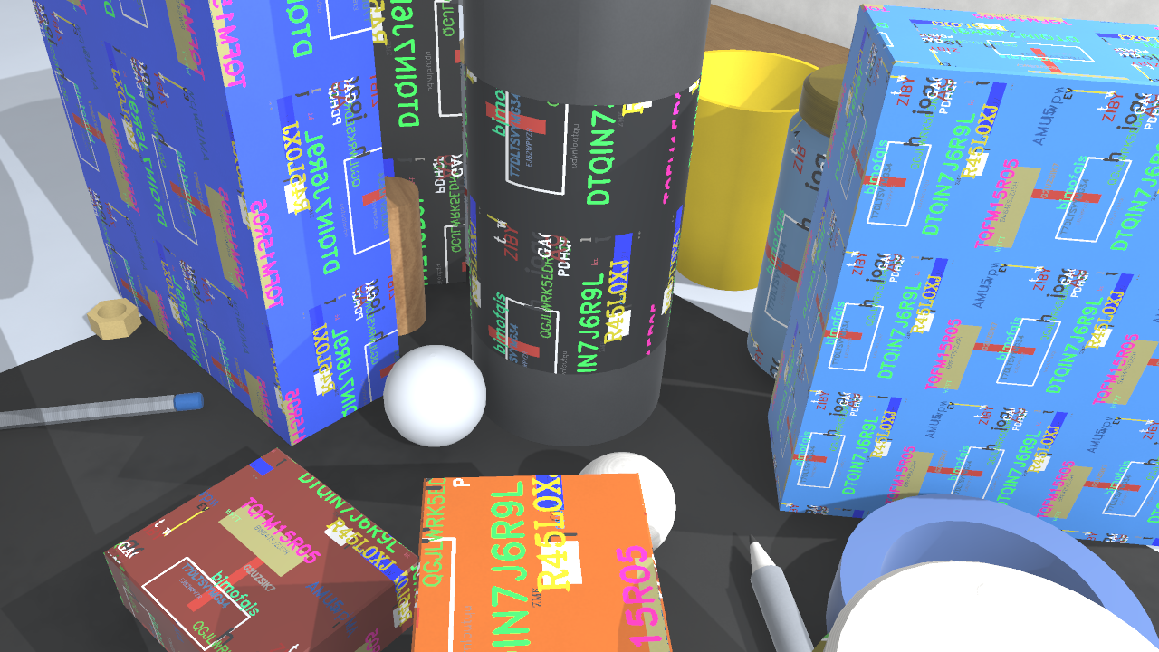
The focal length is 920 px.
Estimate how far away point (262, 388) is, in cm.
38.3
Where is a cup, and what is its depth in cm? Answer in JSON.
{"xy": [736, 164], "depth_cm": 44.9}
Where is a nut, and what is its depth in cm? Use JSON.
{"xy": [114, 319], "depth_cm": 43.7}
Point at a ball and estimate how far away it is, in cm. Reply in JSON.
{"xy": [435, 396], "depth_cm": 36.5}
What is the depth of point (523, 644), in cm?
22.8
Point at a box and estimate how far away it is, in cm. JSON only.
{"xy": [267, 569], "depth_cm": 30.1}
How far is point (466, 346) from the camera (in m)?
0.45
